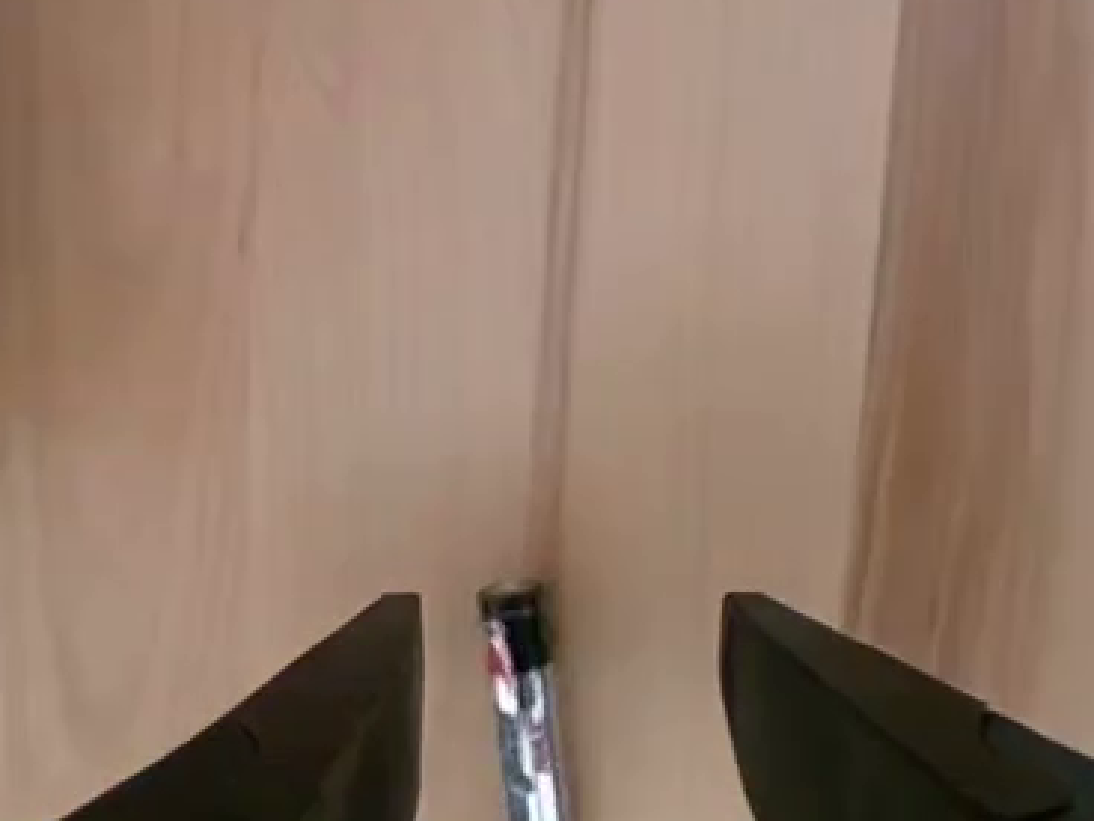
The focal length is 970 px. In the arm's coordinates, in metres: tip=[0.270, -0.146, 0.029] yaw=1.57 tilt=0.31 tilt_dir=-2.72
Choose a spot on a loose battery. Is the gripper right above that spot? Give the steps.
Loose battery: pixel (524, 733)
Spot straight below the gripper: (583, 587)
Error right in the image: about -0.009 m
Error up in the image: about -0.023 m
Image right, in the arm's axes = (cos(yaw), sin(yaw)) = (cos(1.57), sin(1.57)) = (0.001, 1.000)
Image up, in the arm's axes = (-sin(yaw), cos(yaw)) = (-1.000, 0.001)
Move = error right * image right + error up * image up = -0.009 * (0.001, 1.000) + (-0.023) * (-1.000, 0.001) = (0.023, -0.009) m
Goal = tip + move = (0.270, -0.146) + (0.023, -0.009) = (0.293, -0.155) m
Distance to move = sqrt(0.023^2 + (-0.009)^2) = 0.025 m
Lined up (within 0.02 m)? 0.025 >= 0.02, so no
